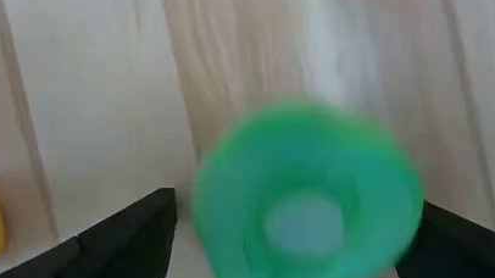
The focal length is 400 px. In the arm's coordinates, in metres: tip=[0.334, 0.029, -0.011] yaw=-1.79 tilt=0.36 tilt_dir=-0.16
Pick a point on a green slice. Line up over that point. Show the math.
Green slice: pixel (309, 201)
Going straight down, the gripper lands at: (281, 203)
Offset right in the image ≈ 0.004 m
Offset up in the image ≈ 0.005 m
Image right, in the arm's axes = (cos(yaw), sin(yaw)) = (cos(-1.79), sin(-1.79)) = (-0.217, -0.976)
Image up, in the arm's axes = (-sin(yaw), cos(yaw)) = (0.976, -0.217)
Move = offset right * image right + offset up * image up = 0.004 * (-0.217, -0.976) + 0.005 * (0.976, -0.217) = (0.004, -0.005) m
Target = tip + move = (0.334, 0.029) + (0.004, -0.005) = (0.338, 0.024) m
Distance to move = sqrt(0.004^2 + (-0.005)^2) = 0.006 m
Lined up already (within 0.02 m)? 0.006 < 0.02, so yes
